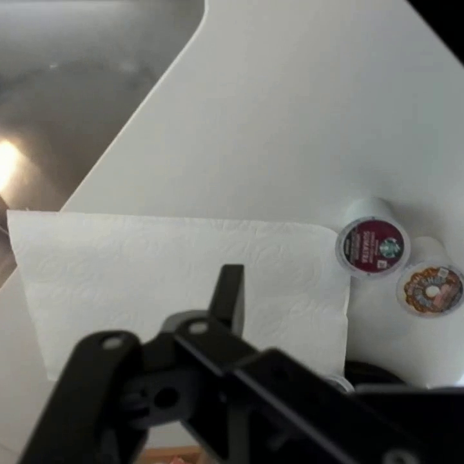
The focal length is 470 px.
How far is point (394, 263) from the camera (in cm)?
31.8
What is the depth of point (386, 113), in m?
0.318
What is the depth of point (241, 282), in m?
0.145
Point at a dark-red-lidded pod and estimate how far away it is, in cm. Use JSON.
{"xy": [373, 247], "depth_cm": 31.4}
